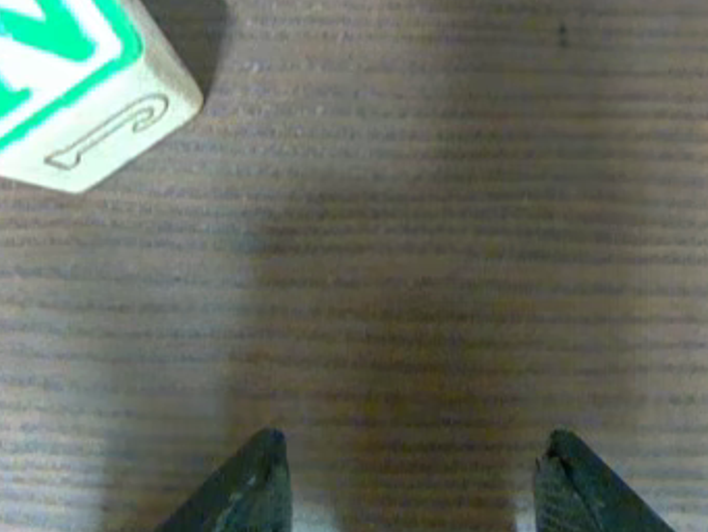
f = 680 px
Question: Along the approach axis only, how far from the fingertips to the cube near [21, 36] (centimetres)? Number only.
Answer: 2.3

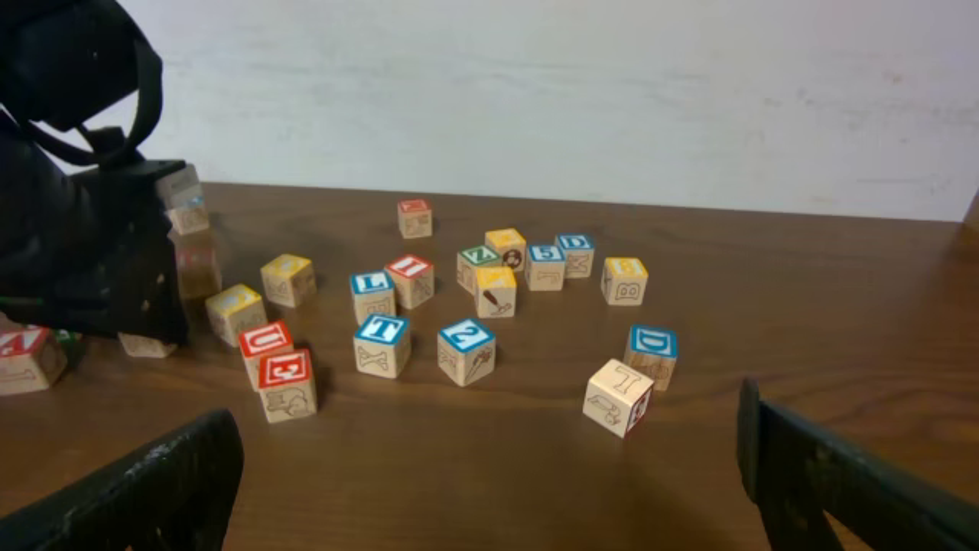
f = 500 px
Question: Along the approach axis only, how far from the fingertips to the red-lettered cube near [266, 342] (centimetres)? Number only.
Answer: 20.4

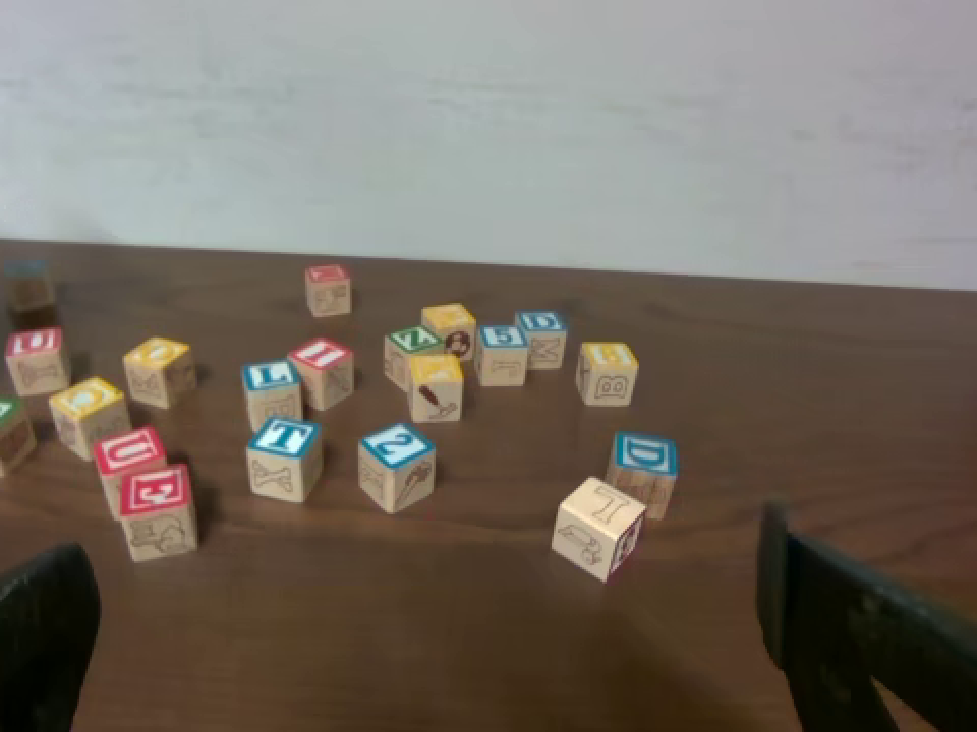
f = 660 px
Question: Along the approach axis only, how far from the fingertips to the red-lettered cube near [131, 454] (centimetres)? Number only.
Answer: 20.3

